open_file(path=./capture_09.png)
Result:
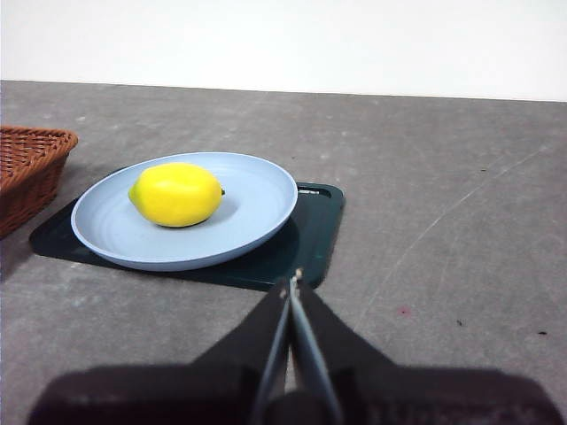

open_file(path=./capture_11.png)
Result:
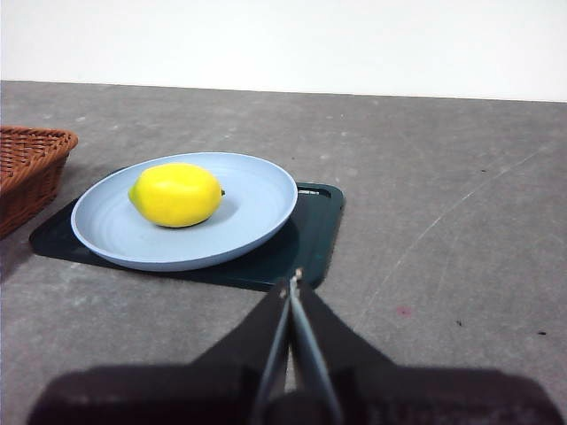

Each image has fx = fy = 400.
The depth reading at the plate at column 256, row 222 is 0.36 meters.
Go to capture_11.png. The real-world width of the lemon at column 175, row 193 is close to 0.06 meters.
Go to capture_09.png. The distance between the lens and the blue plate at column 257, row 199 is 0.40 meters.
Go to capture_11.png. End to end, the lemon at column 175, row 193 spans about 0.08 meters.
